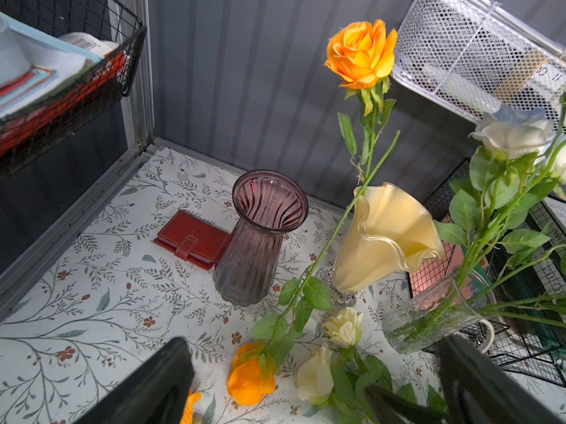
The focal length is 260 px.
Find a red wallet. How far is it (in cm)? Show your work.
Pixel: (196, 241)
Edge pixels: (182, 259), (201, 220)
Size in the image = √((201 − 182)² + (259 − 220)²) = 43 px
Actual size ≈ 7.5 cm
Depth = focal length × actual size / size in the image = 260 × 7.5 / 43 = 45.3 cm
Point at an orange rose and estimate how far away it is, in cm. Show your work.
Pixel: (361, 48)
Edge pixels: (327, 50), (394, 57)
Size in the image = √((394 − 327)² + (57 − 50)²) = 67 px
Actual size ≈ 6.2 cm
Depth = focal length × actual size / size in the image = 260 × 6.2 / 67 = 24.1 cm
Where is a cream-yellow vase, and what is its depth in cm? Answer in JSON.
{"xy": [396, 212], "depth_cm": 43.3}
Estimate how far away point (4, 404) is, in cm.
28.5
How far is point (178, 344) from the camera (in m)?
0.088
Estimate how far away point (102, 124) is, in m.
0.499
